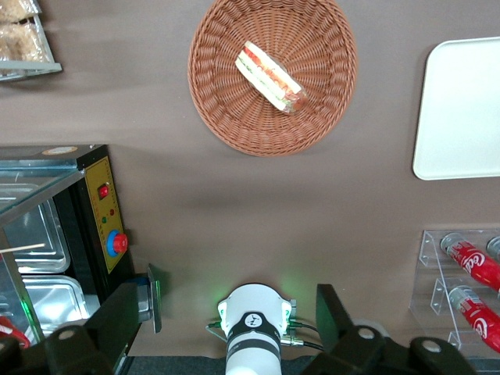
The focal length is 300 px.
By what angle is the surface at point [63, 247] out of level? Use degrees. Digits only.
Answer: 21
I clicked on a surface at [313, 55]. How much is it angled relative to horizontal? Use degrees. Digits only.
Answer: 2
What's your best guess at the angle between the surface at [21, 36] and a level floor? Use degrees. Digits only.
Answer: 6
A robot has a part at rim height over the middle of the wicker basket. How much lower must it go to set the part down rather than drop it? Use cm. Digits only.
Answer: 4.8
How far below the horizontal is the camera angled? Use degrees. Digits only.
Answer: 68
